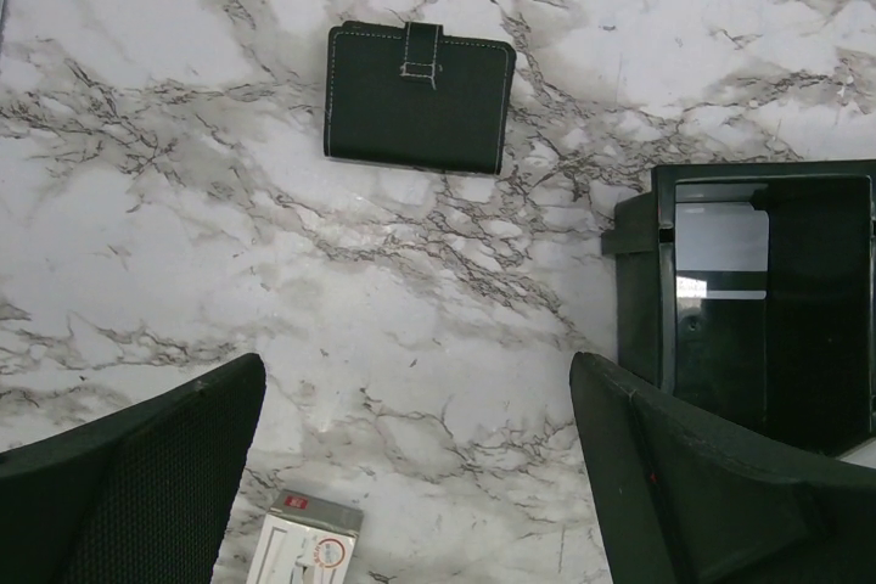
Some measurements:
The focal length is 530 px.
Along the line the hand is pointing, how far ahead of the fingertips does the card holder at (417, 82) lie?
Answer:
20.4 centimetres
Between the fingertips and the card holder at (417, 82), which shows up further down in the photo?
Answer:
the fingertips
